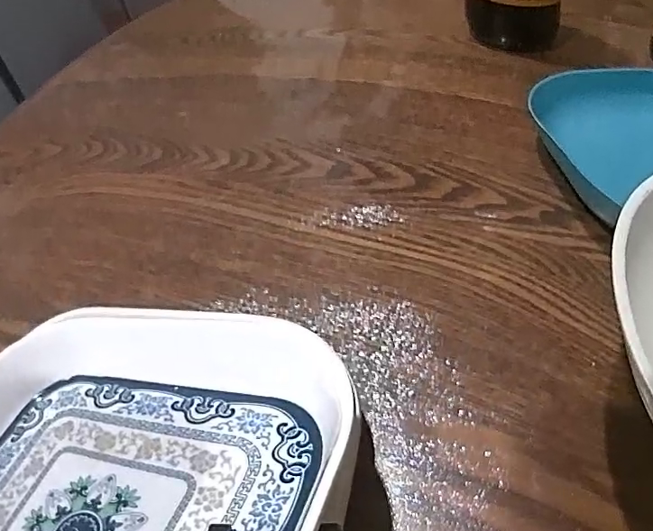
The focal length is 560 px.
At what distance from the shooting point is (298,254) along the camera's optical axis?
0.24 m

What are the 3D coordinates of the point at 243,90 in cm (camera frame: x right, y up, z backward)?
(-4.9, 11.2, -33.8)

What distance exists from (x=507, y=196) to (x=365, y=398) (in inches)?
4.71

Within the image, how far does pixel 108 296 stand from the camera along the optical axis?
0.24 m

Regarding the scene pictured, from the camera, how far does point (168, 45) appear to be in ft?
1.35

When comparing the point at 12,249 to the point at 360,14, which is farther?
the point at 360,14

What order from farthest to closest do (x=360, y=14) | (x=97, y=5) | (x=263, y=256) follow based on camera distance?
(x=97, y=5), (x=360, y=14), (x=263, y=256)

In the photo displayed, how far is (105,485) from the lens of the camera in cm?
14.6

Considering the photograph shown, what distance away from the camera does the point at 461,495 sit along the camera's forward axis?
0.16 meters

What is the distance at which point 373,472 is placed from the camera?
6.68 inches

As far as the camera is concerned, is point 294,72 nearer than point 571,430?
No

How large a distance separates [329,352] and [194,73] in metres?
0.29

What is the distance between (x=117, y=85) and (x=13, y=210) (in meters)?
0.13

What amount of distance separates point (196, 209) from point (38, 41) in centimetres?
115.8

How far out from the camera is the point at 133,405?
17.0cm

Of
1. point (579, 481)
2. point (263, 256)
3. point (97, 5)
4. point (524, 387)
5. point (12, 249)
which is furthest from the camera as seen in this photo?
point (97, 5)

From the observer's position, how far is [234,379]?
0.551 feet

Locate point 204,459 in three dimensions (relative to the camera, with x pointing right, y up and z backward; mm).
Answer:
(-35, -55, -148)

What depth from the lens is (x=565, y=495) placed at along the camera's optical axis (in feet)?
0.51

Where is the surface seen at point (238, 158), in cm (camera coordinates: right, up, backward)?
(-4.5, 5.8, -28.9)

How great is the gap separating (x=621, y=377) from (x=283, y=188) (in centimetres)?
17.1

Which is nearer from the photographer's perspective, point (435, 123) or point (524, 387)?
point (524, 387)

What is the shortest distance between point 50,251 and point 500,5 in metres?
0.30
